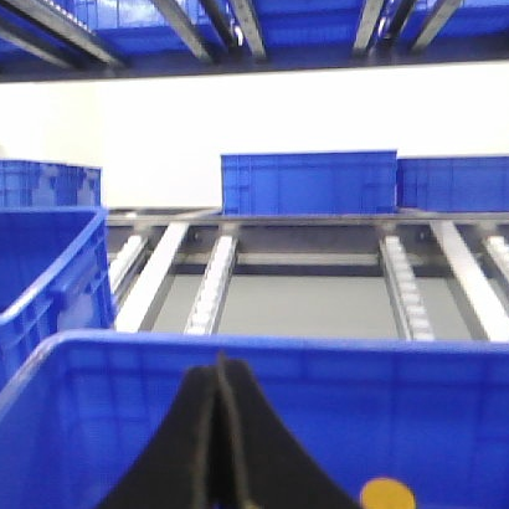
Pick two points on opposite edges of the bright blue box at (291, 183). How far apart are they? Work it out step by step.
Physical size ≈ 41.7 cm
Opposite edges: (222, 185), (395, 182)
Size in pixels = √((395 − 222)² + (185 − 182)²) = 173 px
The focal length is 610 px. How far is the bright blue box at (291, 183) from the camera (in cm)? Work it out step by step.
Depth = focal length × physical size ÷ size in pixels = 610 × 41.7 ÷ 173 = 147.0 cm
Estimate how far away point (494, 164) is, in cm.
174.6
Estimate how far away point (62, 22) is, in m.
1.636
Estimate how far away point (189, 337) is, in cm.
50.0
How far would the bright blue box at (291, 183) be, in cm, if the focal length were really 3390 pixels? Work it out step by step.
Depth = focal length × physical size ÷ size in pixels = 3390 × 41.7 ÷ 173 = 817.1 cm
